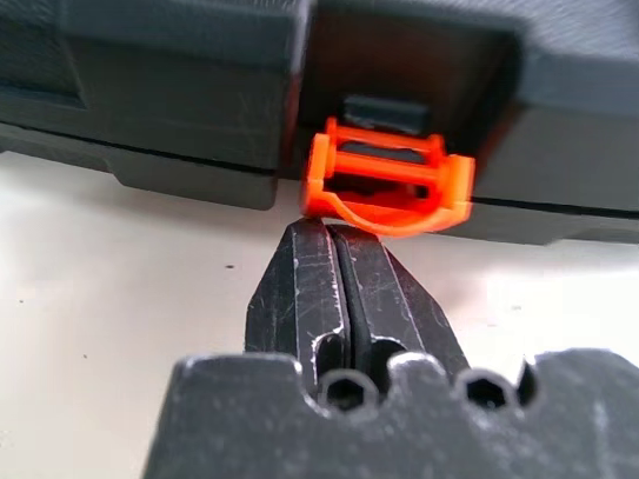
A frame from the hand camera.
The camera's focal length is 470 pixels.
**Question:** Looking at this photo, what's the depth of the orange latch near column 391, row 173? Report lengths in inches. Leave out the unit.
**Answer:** 3.3

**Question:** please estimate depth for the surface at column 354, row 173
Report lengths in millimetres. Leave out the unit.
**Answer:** 84

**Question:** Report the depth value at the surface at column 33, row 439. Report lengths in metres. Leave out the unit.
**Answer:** 0.098

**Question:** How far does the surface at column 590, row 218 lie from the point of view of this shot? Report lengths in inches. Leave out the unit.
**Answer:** 4.3

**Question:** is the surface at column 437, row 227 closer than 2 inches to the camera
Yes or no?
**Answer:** No

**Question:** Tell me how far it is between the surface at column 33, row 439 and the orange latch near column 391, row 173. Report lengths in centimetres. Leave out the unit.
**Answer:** 9.4

